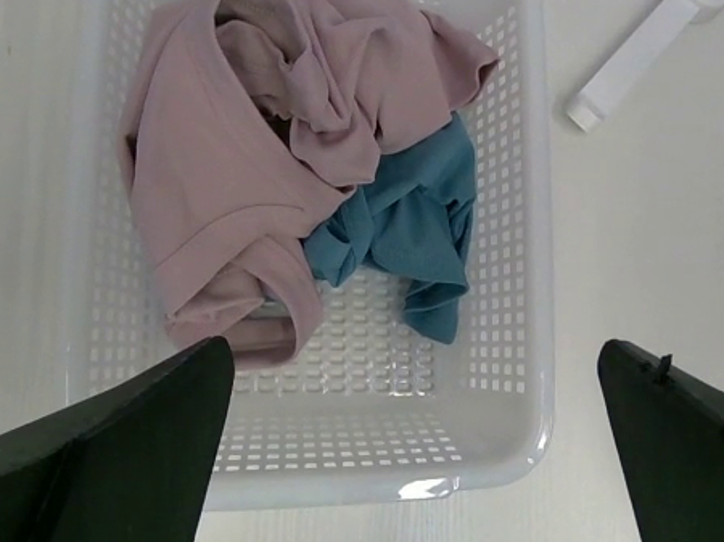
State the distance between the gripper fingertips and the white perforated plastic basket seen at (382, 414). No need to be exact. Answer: 11 inches.
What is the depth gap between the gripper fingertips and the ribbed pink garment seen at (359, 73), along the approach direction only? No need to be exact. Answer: About 8 inches, forward only.
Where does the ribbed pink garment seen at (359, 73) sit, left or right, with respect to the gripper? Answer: Left, judging by the image.
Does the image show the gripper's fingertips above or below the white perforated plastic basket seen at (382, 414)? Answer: The gripper's fingertips appear above the white perforated plastic basket seen at (382, 414) in the image.
